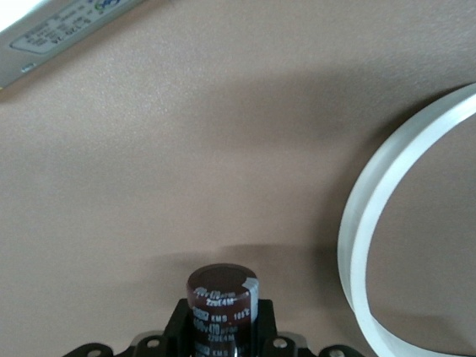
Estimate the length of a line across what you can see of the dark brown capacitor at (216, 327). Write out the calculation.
True size ≈ 2.5 cm
Endpoints: (193, 327), (255, 327)
Size in pixels = 255 - 193 = 62 px
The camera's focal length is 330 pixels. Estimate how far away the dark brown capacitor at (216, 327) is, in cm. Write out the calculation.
Depth = focal length · true size / size in pixels = 330 · 2.5 / 62 = 13.3 cm
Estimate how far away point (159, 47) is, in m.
0.15
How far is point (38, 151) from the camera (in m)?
0.16
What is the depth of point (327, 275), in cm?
17.6
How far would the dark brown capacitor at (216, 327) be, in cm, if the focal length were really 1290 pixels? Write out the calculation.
Depth = focal length · true size / size in pixels = 1290 · 2.5 / 62 = 52.0 cm
